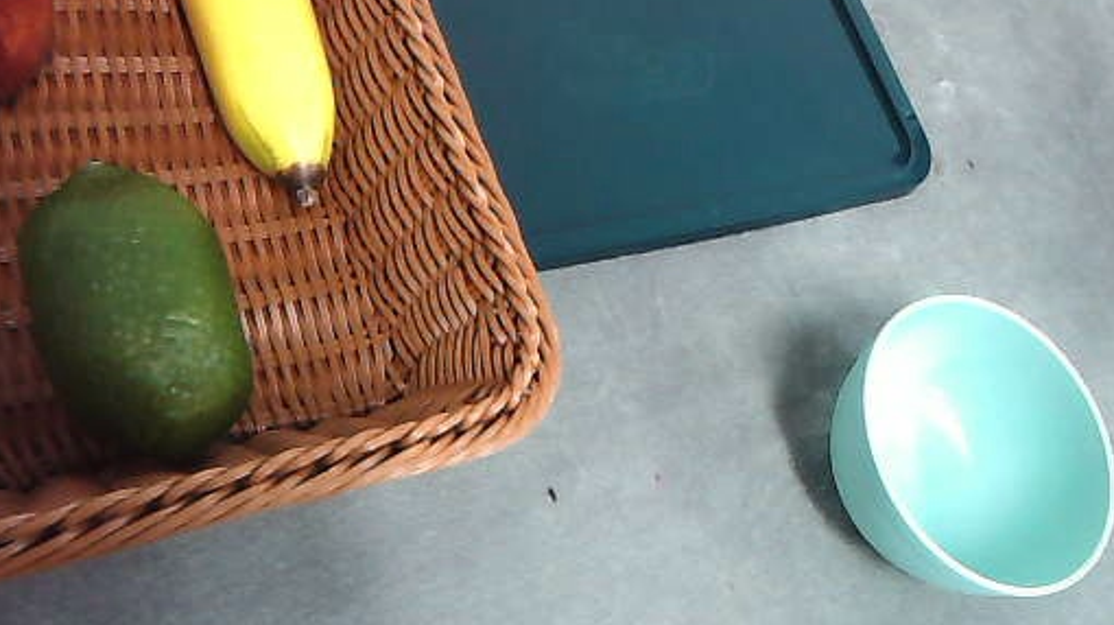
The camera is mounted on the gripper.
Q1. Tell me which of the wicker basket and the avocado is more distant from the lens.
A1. The wicker basket.

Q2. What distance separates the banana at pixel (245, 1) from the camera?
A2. ~309 millimeters.

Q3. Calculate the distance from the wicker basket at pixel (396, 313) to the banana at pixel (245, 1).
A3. ~104 millimeters.

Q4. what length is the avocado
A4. ~84 millimeters.

